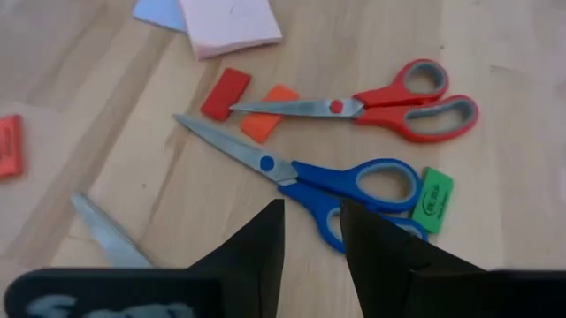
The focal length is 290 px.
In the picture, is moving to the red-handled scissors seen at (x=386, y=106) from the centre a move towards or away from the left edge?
Away from
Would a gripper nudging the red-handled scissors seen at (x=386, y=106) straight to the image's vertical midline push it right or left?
Left
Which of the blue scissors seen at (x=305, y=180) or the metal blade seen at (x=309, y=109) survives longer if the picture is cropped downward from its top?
The blue scissors
